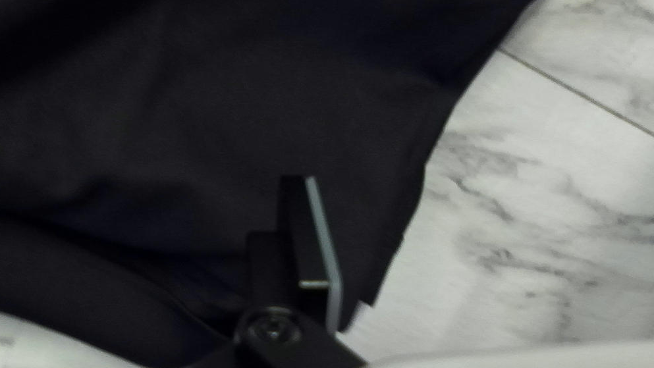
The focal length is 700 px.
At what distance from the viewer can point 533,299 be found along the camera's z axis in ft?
1.220

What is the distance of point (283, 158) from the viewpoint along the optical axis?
28.1cm

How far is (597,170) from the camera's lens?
1.176 feet

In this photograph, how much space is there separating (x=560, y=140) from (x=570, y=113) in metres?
0.013

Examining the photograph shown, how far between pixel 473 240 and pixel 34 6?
0.226 m

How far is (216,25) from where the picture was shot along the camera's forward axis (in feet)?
0.866

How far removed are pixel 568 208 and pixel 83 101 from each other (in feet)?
0.779

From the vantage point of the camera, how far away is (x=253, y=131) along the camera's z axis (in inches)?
10.81

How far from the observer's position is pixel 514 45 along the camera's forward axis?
32.1 cm

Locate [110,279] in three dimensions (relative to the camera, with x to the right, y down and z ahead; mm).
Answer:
(-86, 38, 268)

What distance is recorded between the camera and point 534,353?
0.082m

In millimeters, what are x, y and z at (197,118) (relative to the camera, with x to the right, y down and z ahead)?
(-51, -25, 267)

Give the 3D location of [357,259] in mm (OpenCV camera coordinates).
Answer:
(12, 32, 301)

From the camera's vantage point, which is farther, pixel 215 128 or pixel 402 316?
pixel 402 316

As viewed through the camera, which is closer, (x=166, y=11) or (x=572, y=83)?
(x=166, y=11)

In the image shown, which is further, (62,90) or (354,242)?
(354,242)

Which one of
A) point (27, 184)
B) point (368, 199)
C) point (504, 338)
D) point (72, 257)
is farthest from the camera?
point (504, 338)

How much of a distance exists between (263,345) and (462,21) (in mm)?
223

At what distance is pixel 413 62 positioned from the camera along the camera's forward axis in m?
0.297

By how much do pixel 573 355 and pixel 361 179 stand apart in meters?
0.215

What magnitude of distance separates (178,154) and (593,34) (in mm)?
195

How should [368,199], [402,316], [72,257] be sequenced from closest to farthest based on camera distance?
[72,257] → [368,199] → [402,316]

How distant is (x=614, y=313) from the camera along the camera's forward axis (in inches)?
15.41
